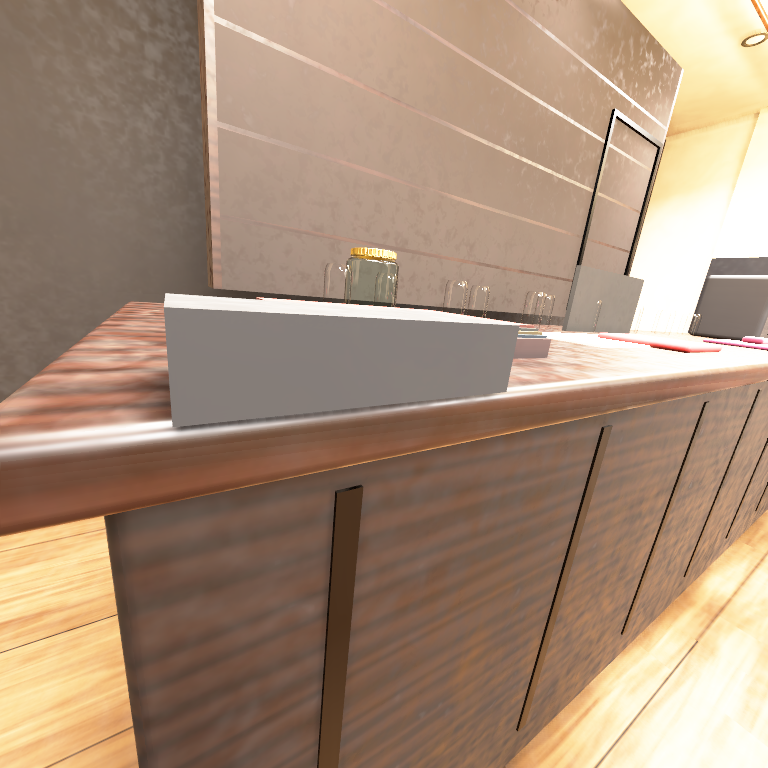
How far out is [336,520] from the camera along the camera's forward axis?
0.35m

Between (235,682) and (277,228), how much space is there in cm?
143.0

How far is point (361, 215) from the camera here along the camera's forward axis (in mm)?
1551

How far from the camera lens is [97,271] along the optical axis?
1717 millimetres

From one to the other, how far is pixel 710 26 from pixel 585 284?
282.8 centimetres

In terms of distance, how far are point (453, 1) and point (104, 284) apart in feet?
6.98

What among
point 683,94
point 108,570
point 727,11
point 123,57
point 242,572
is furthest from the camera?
point 683,94

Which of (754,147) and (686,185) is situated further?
(686,185)

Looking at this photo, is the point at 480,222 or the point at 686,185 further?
the point at 686,185

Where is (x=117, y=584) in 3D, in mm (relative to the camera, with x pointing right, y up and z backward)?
(-211, -159, -268)

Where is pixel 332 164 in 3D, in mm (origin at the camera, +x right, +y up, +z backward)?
(-217, 925, -1427)

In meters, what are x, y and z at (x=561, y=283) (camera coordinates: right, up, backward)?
(1.285, 0.728, -2.451)

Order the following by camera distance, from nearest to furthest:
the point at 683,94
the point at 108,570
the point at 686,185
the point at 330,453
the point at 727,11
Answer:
the point at 330,453, the point at 108,570, the point at 727,11, the point at 683,94, the point at 686,185

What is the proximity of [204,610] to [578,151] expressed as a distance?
2890 millimetres

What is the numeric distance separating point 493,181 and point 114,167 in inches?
76.31

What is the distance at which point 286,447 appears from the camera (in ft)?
0.81

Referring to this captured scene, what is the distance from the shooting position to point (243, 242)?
1335 mm

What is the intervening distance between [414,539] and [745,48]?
4.54 metres

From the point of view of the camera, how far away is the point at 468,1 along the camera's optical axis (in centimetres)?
153.8

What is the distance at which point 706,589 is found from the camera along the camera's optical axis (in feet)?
5.01

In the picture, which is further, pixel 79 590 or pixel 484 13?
pixel 484 13

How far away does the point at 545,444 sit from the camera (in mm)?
535

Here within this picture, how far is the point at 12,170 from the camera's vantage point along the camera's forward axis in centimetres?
148.4
